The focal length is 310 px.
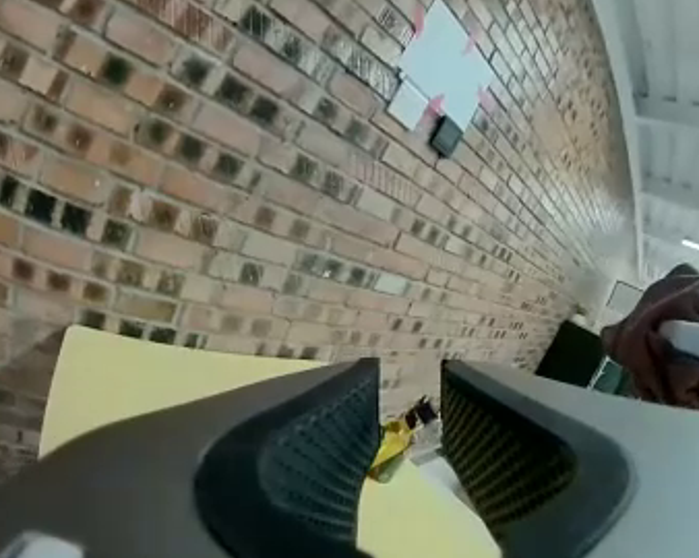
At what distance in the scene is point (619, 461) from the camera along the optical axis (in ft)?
0.138

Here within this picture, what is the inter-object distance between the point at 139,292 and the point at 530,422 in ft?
2.153

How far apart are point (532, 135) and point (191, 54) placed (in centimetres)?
109.4

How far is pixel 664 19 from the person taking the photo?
0.815 m

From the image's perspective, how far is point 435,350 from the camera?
3.944 feet

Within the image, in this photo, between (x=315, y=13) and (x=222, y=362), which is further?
(x=222, y=362)

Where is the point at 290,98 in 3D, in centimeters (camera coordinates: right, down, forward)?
(-12.0, -32.8, 51.9)

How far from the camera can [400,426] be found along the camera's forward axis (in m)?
0.501

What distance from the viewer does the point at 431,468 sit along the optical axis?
1.670 meters

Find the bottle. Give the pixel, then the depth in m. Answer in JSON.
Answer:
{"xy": [396, 437], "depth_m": 0.495}

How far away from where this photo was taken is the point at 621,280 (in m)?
3.126

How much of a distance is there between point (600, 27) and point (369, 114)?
4.712 ft

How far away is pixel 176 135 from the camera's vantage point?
46.4cm

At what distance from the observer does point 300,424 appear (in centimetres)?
7.7

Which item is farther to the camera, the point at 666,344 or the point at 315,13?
the point at 315,13

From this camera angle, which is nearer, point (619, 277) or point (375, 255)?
point (375, 255)

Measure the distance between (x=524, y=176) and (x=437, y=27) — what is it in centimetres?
68.9

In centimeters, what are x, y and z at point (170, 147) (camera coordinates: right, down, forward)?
(-30.6, -20.4, 46.9)
